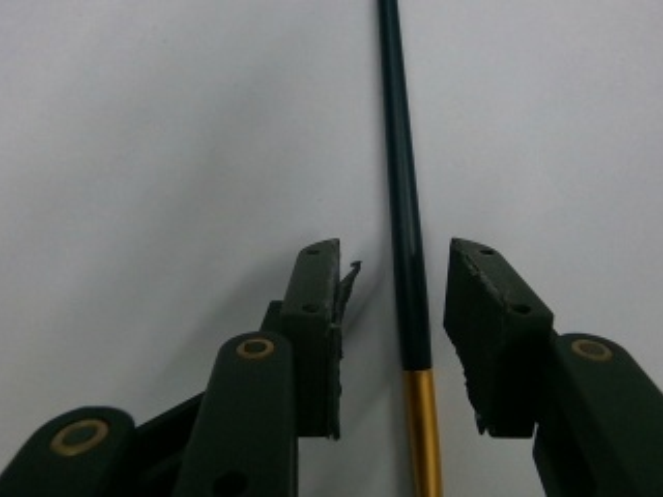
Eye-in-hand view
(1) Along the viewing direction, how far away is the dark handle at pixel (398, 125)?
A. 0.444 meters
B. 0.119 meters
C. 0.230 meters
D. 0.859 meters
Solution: B.
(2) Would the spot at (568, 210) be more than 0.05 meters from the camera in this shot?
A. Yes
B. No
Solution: A.
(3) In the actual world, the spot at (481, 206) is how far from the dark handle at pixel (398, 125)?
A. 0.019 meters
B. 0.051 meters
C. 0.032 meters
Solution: C.
